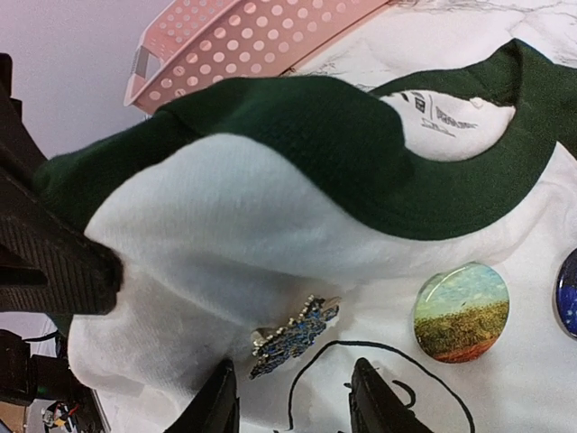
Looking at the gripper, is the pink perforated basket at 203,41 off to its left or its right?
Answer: left
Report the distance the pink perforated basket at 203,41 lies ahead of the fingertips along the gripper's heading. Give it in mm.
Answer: 176mm
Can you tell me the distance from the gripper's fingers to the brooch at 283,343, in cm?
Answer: 1.1cm
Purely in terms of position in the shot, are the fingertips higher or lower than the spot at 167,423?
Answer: higher
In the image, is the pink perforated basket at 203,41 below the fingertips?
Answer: no
